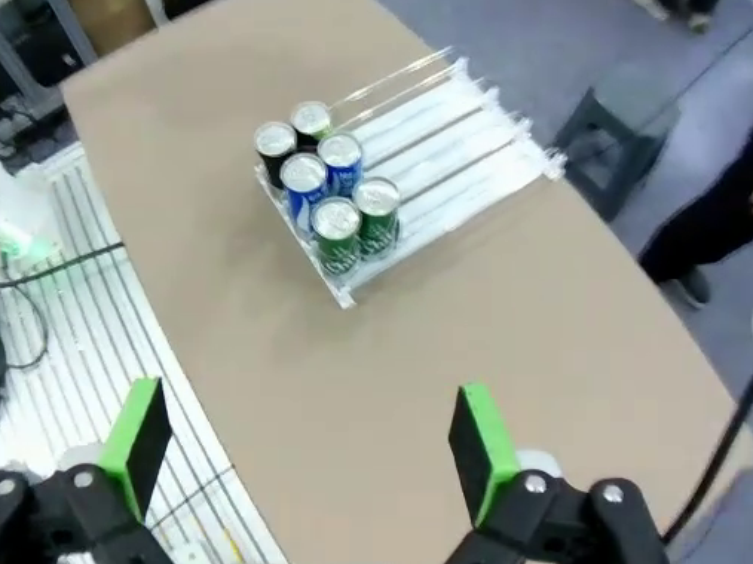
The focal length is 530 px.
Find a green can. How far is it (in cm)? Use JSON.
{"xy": [336, 220], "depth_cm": 57.6}
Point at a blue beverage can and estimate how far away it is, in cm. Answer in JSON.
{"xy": [342, 156], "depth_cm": 61.2}
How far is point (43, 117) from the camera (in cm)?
207.3
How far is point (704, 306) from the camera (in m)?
1.45
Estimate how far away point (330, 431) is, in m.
0.61
